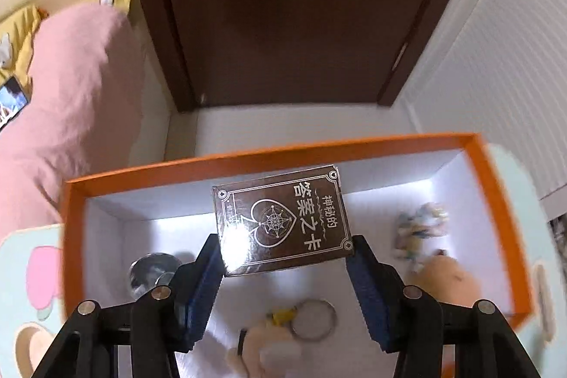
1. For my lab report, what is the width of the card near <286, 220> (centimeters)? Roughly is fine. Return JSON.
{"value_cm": 5}
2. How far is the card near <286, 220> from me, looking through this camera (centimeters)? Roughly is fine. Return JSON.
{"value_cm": 10}
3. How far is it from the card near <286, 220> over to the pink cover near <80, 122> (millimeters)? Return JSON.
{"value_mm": 410}
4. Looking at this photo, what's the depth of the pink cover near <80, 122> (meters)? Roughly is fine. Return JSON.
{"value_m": 0.33}
